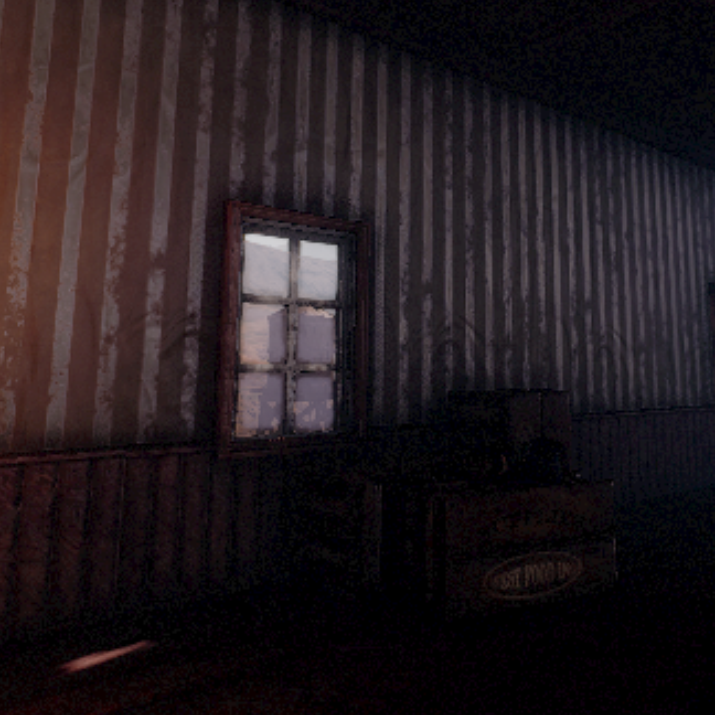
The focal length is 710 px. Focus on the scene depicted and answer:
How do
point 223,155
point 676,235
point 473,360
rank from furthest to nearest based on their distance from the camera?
1. point 676,235
2. point 473,360
3. point 223,155

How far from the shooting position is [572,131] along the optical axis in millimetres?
6465

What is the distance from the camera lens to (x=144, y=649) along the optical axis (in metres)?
3.67

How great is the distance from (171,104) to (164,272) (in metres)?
1.01

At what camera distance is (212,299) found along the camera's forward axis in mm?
4477

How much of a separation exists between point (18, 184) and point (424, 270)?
2.69m

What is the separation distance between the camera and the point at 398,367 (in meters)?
5.24

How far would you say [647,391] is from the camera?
23.0 ft

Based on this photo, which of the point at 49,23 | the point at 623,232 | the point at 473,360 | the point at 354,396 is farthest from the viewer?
the point at 623,232

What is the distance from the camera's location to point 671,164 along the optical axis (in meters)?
7.48

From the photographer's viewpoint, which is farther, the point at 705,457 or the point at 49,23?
the point at 705,457

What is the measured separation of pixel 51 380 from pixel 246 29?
2.45 m

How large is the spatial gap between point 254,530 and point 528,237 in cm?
330

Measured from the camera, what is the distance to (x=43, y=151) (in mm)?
3966

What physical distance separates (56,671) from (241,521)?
1256 mm

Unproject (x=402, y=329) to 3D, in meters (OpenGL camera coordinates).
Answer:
(0.35, 0.22, -5.26)

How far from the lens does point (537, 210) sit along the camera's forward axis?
6139 millimetres

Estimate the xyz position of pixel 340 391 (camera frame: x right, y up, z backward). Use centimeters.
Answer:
(-8, -20, -498)

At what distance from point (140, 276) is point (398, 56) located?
2614mm

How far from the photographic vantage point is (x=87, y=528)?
4080 mm

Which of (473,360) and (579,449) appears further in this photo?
(579,449)

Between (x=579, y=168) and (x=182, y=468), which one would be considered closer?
(x=182, y=468)

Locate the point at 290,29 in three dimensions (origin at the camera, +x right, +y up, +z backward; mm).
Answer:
(-460, 2268, -4761)
